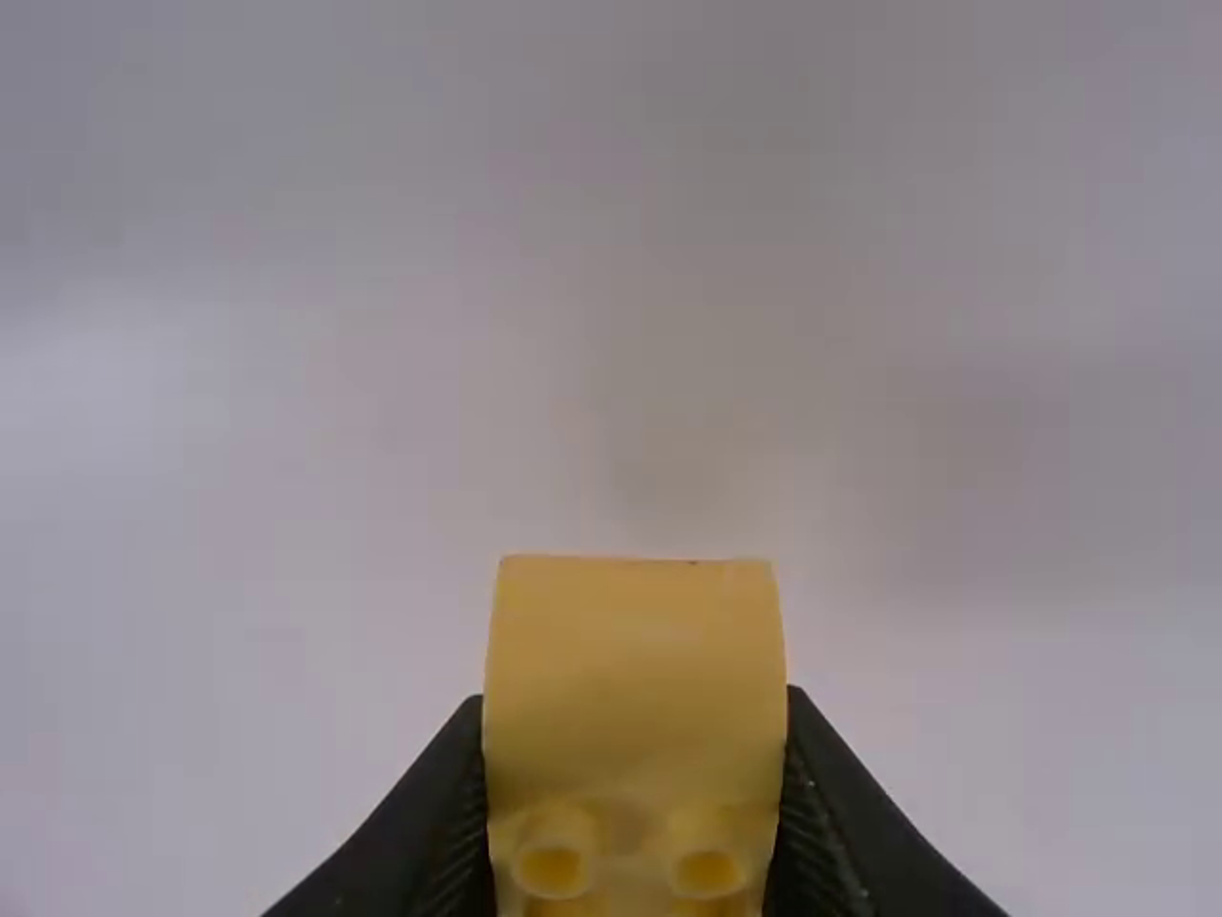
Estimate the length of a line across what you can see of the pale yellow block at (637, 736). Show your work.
Actual size ~ 3.1 cm
Endpoints: (484, 736), (783, 736)
Size in pixels = 783 - 484 = 299 px
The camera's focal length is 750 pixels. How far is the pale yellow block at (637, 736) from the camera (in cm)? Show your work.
Distance = focal length * actual size / size in pixels = 750 * 3.1 / 299 = 7.8 cm
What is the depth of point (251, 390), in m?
0.15
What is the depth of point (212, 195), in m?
0.13
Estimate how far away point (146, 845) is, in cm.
20.7
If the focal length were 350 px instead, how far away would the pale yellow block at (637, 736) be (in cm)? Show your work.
Distance = focal length * actual size / size in pixels = 350 * 3.1 / 299 = 3.6 cm
